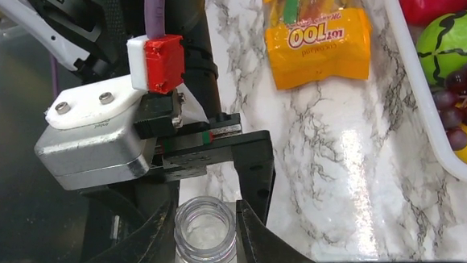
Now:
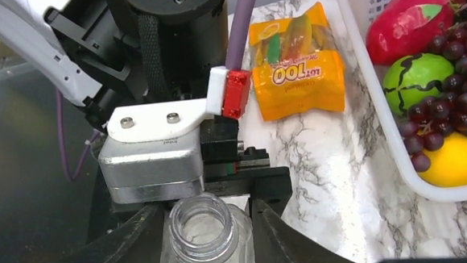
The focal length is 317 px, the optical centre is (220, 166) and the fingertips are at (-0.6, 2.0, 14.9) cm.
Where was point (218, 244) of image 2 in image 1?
[222, 249]
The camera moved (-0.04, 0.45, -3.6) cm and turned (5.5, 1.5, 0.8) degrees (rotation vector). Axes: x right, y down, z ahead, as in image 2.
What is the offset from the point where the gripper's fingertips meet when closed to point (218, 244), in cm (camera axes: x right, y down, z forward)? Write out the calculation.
In image 1: (222, 249)
Lens distortion: small
Corrected for the turn = (222, 249) rotated by (-5.5, -1.5, -0.8) degrees = (215, 282)
Shift in y = 282 - 244 = 38 px
Pixels from centre = 282 - 166 = 116 px
Depth = (focal length × move down - pixels from centre × move ahead) / shift = (317 × 0.45 - 116 × (-3.6)) / 38 = (142.65 - (-417.6)) / 38 = 560.25 / 38 = 14.7 cm
Right of the camera = (x - centre x) × depth / focal length = (218 - 220) × 14.7 / 317 = -0.1 cm
Down from the camera = (y - centre y) × depth / focal length = (244 - 166) × 14.7 / 317 = 3.6 cm
From the fingertips = (right, down, depth) - fingertips = (-0.1, 3.6, 14.7) - (-0.6, 2.0, 14.9) = (0.5, 1.6, -0.2) cm
Would the fingertips close on that exact spot? maybe
